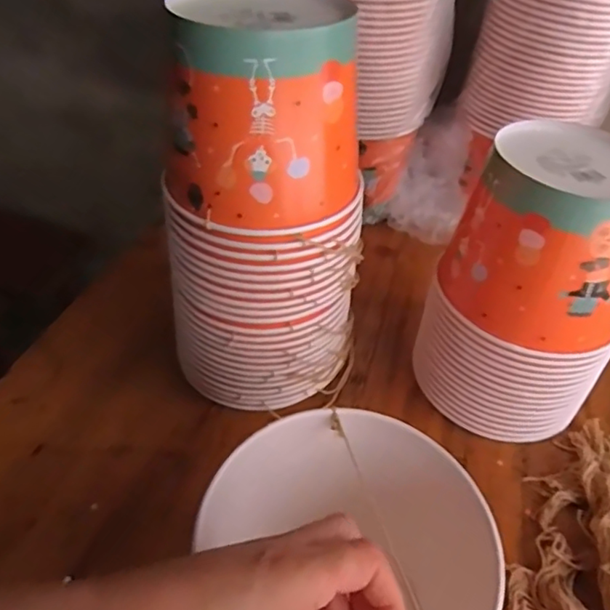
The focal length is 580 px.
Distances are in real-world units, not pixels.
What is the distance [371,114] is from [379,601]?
1.634ft

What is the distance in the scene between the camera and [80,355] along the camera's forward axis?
56.5 cm

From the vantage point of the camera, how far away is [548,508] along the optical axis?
483 millimetres

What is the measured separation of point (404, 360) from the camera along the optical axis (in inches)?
23.58

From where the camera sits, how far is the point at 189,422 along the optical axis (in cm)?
53.2

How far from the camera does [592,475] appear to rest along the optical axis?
48.5cm

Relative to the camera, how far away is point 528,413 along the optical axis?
0.52 metres

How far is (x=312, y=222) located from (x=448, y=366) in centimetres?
19.3

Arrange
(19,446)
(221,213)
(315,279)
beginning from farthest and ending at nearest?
(19,446)
(315,279)
(221,213)

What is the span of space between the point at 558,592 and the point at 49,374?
457 mm

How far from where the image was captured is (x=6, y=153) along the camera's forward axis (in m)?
1.11

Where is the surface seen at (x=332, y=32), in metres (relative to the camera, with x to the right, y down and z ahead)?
(0.018, -0.175, 0.358)

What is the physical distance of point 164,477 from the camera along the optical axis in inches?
19.74

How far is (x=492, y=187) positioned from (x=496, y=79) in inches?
11.58

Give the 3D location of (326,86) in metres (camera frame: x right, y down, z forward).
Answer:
(0.014, -0.143, 0.366)

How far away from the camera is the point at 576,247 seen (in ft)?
1.33

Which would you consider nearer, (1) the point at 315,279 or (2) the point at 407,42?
(1) the point at 315,279

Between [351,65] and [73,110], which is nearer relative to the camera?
[351,65]

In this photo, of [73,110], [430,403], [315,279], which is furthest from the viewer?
[73,110]

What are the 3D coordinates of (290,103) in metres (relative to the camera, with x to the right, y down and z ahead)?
(-0.009, -0.129, 0.361)

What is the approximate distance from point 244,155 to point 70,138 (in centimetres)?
93.8

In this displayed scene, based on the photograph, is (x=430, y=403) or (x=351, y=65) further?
(x=430, y=403)

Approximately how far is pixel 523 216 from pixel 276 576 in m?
0.30
